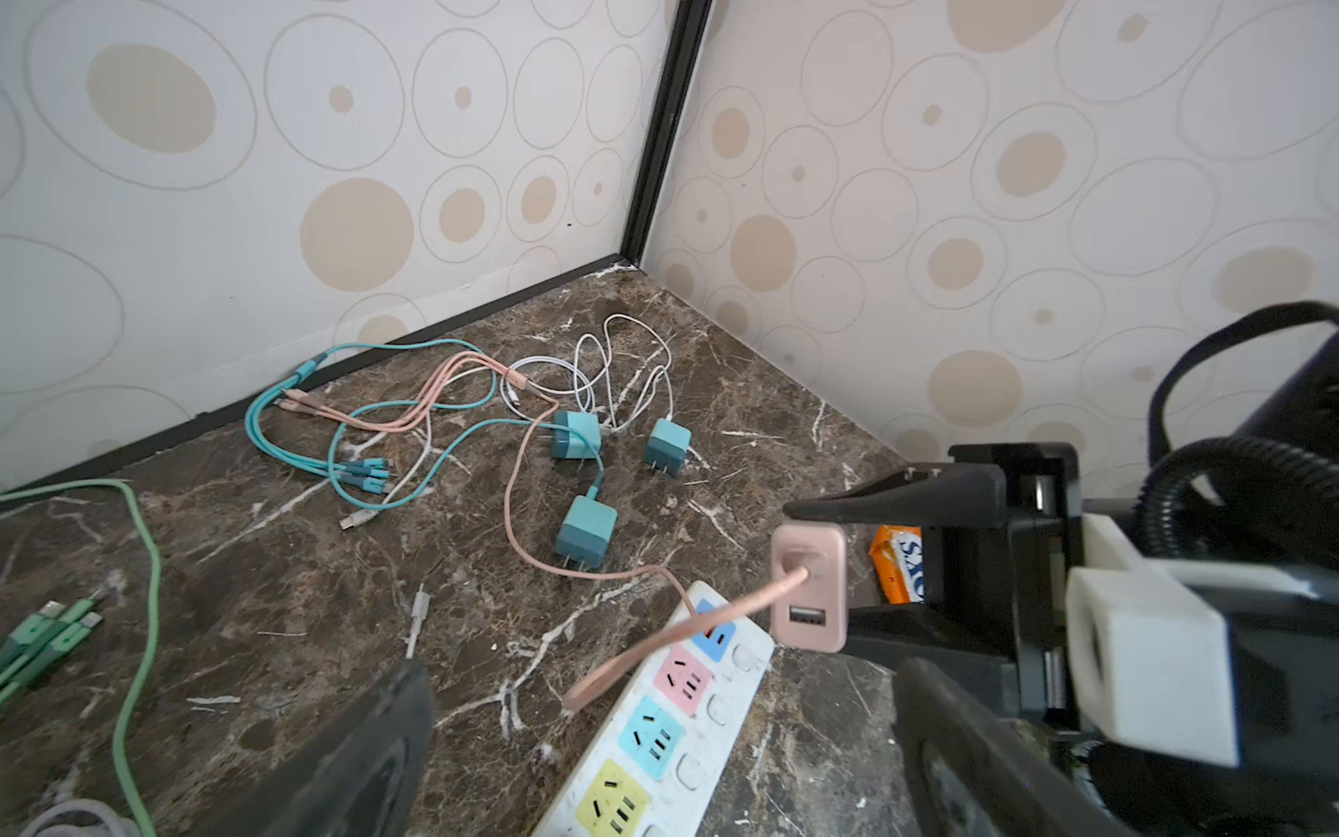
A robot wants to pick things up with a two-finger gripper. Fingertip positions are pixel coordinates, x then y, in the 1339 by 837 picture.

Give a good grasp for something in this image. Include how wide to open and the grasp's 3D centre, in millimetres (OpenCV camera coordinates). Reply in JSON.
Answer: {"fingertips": [[550, 525], [617, 550]], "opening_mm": 62, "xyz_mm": [-69, 97, 410]}

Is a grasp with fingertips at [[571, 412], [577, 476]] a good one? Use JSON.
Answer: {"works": true}

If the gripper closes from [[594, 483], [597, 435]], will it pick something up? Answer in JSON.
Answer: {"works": false, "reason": "finger_hits_object"}

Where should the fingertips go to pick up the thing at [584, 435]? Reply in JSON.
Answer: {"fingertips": [[538, 439], [607, 446]]}

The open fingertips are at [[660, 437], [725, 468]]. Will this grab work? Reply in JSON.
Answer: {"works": false, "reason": "finger_hits_object"}

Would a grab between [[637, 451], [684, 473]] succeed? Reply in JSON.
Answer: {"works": true}

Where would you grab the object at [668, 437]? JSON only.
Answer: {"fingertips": [[640, 439], [691, 463]]}

